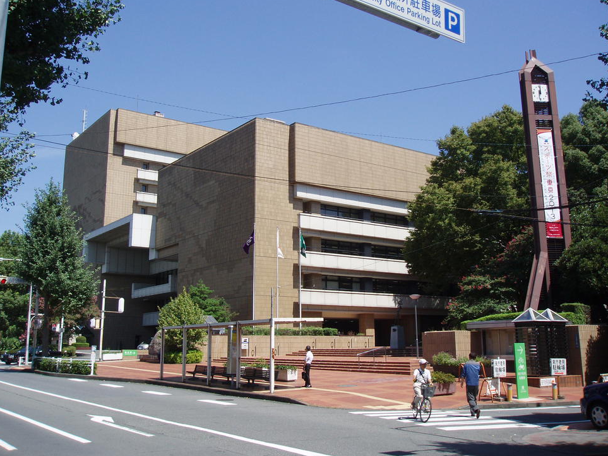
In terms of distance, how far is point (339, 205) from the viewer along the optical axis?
52203 mm

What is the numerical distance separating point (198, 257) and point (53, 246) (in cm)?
1628

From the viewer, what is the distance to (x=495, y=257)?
1589 inches

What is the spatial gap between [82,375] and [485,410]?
2389 cm

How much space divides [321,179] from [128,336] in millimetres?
32726

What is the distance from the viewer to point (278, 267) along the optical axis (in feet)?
154

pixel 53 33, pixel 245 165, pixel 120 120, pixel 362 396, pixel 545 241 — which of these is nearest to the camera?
pixel 53 33

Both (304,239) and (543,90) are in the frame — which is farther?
(304,239)

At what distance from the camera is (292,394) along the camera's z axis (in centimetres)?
2074

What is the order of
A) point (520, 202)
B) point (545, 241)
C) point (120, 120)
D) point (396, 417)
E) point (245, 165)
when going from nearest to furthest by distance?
point (396, 417) → point (545, 241) → point (520, 202) → point (245, 165) → point (120, 120)

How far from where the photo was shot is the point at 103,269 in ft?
220

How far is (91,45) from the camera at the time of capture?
12.8 metres

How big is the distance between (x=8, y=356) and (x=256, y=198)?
25.1m

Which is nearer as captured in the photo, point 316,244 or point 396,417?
point 396,417

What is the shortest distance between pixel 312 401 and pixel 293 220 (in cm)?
3076

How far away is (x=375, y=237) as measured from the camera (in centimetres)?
5309

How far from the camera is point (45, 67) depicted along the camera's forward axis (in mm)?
11079

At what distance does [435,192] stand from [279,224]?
13152mm

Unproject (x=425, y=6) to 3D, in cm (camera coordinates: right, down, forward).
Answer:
(172, -313, 812)

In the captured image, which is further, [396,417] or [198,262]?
[198,262]

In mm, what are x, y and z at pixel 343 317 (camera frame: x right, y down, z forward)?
(3568, 8012, 51577)

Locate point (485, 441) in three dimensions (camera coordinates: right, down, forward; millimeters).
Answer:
(3627, 4278, 11498)

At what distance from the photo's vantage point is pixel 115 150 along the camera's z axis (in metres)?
68.2
